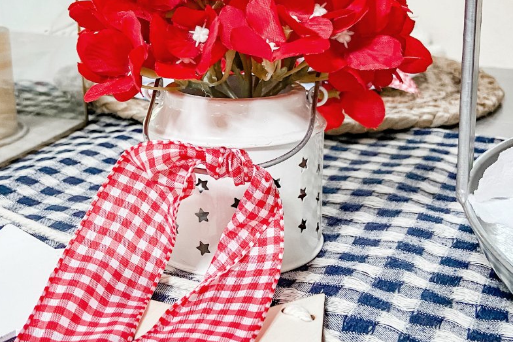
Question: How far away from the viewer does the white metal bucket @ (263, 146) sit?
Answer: Roughly 44.4 cm from the viewpoint.

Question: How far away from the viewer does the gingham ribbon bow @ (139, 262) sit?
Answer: Roughly 44.7 cm from the viewpoint.

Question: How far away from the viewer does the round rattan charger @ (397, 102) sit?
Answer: Roughly 72.5 cm from the viewpoint.

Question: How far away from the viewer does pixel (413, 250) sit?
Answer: Roughly 49.2 cm from the viewpoint.

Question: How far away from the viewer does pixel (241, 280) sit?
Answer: Roughly 42.6 cm from the viewpoint.

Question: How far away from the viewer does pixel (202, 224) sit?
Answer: Roughly 45.8 cm from the viewpoint.

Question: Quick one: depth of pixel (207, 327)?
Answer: Depth: 40.4 cm.

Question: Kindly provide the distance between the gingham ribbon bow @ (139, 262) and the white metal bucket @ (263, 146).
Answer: 7.9 cm

